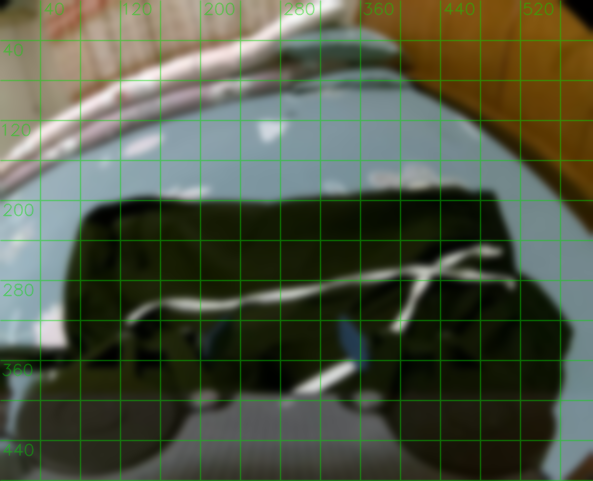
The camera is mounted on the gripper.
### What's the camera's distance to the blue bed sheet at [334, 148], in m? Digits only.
0.497

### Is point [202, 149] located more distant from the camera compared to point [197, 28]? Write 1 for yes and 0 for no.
0

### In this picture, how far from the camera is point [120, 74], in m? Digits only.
1.715

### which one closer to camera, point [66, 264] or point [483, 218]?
point [483, 218]

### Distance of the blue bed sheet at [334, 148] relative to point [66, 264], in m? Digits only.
0.545

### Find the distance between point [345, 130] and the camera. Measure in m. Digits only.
0.551

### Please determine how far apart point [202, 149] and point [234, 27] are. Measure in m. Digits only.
1.922

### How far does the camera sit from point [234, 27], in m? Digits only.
1.632

